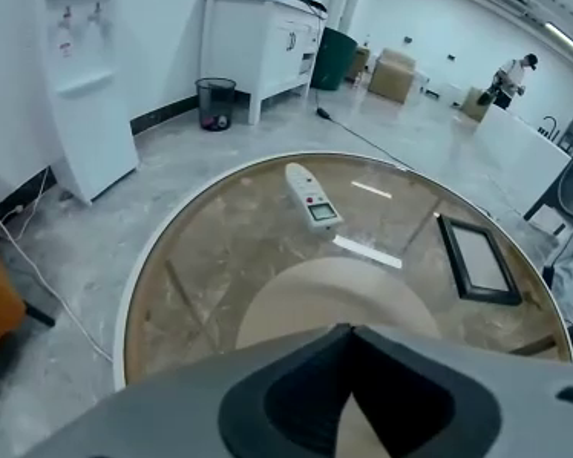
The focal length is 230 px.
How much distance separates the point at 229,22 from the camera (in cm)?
107.4

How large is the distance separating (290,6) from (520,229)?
2.13 metres

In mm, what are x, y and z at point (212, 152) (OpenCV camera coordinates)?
(-396, -389, 1189)

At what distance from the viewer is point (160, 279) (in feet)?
0.81

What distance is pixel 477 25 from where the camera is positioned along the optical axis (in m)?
2.80

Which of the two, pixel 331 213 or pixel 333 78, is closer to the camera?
pixel 331 213

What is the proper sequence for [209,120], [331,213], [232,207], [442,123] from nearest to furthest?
[331,213]
[232,207]
[209,120]
[442,123]

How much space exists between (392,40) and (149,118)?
552.7cm

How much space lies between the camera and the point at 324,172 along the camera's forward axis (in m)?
0.40

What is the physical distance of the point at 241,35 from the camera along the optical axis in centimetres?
110.8

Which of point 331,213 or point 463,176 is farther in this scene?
point 463,176

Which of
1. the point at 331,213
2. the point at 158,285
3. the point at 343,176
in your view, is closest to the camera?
the point at 158,285

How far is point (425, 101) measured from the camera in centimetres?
343.1

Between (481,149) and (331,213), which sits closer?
(331,213)

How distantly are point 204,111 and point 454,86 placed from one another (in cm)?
571.7

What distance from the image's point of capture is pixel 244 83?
4.271 ft

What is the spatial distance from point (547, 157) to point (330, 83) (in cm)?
259.4

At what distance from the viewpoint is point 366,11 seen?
3497 mm

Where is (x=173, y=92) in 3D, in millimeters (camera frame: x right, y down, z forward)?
(-738, -817, 1303)

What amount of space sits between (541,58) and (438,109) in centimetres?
338.6

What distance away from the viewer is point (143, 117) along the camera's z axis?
1205mm

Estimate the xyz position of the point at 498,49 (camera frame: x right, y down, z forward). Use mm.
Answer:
(4460, -4093, 2846)

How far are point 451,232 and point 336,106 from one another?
210.7 centimetres
